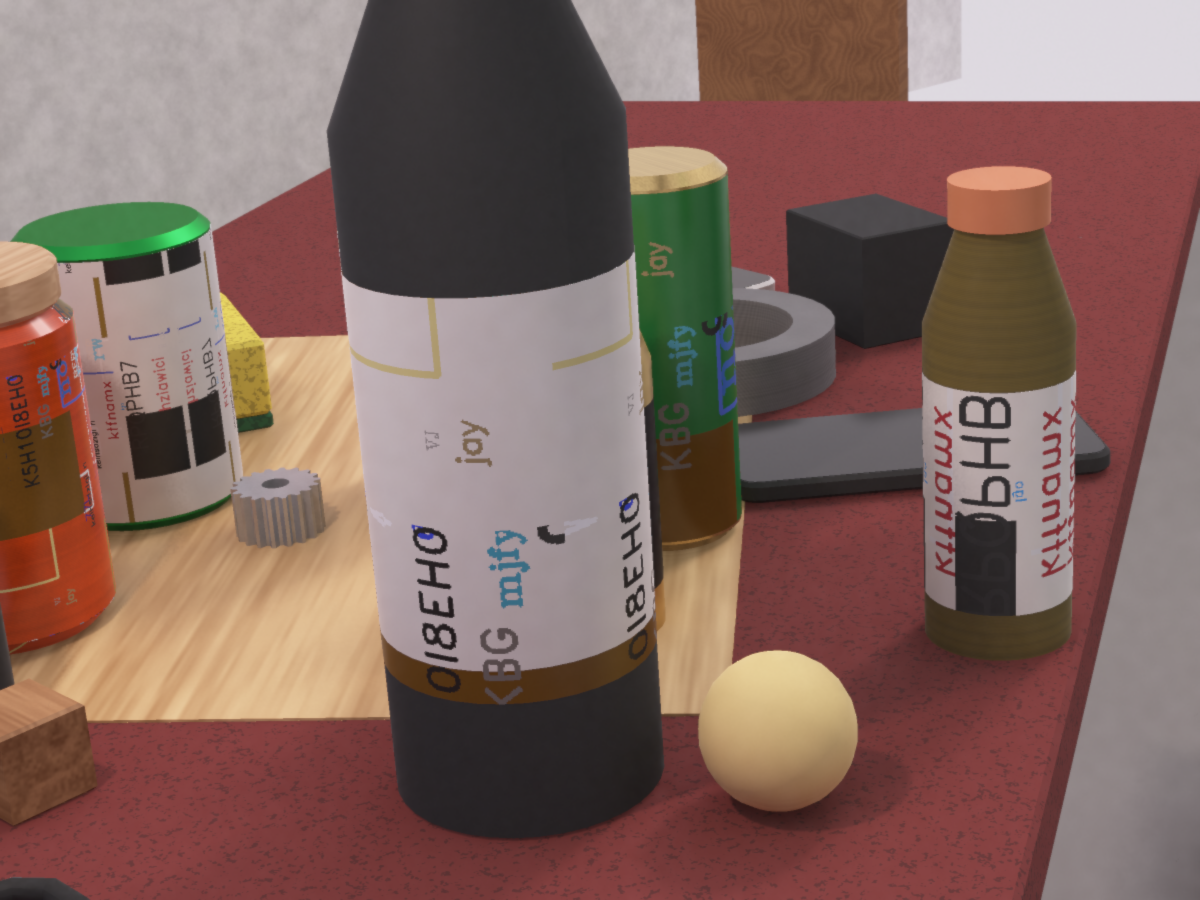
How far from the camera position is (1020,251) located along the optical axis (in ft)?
2.003

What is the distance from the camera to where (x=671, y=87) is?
546.6cm

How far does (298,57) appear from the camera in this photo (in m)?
4.693

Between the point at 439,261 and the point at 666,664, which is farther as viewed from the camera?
the point at 666,664

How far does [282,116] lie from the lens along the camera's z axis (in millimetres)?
4699

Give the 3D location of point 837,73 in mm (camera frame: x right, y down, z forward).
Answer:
(434, -688, 3857)

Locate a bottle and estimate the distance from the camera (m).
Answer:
(998, 425), 0.620 m

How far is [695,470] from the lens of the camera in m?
0.727

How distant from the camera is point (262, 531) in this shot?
2.509 ft

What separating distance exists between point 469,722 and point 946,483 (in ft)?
0.564

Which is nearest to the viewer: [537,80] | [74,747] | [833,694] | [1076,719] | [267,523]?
[537,80]

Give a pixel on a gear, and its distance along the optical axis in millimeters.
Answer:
(278, 507), 762 millimeters

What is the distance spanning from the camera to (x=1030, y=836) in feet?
1.807

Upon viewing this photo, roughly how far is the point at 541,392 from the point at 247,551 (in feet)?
0.892

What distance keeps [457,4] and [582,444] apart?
0.370 feet

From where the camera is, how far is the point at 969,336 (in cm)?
61.4

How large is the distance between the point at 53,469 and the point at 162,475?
10.4cm

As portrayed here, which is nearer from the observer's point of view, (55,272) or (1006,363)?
(1006,363)

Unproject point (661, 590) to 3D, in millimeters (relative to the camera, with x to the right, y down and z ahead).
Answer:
(20, 45, 679)
